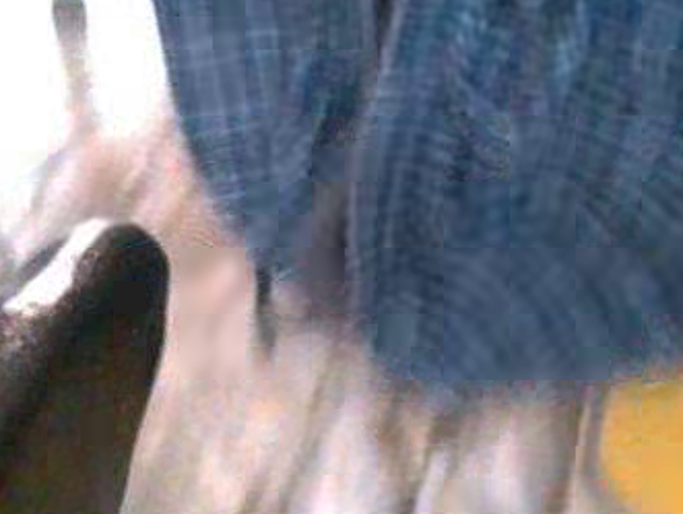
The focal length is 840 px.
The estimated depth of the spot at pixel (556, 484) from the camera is 36.5 in.
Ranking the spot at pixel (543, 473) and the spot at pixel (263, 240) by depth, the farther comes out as the spot at pixel (543, 473).
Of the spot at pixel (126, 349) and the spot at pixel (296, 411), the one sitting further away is the spot at pixel (296, 411).
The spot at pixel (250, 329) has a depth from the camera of 41.5 in.
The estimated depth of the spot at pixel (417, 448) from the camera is 37.5 in.
